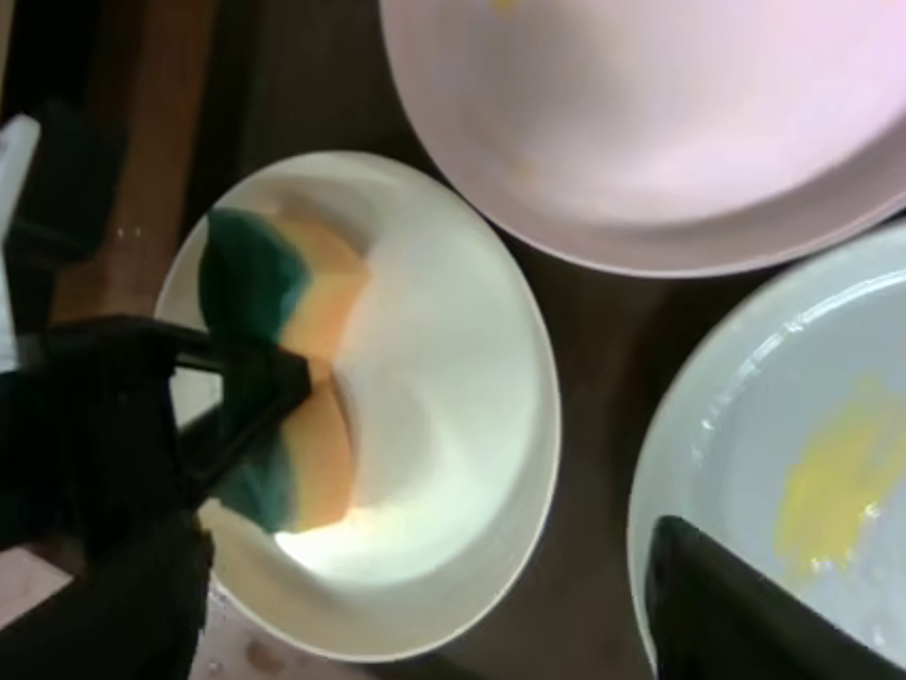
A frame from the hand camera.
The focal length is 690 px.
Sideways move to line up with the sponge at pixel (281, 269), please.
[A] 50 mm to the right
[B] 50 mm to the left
[B]
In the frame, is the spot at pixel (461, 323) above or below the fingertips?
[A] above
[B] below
[A]
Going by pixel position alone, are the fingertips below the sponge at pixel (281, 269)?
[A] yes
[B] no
[A]
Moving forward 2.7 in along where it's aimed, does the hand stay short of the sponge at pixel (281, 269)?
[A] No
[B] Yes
[B]
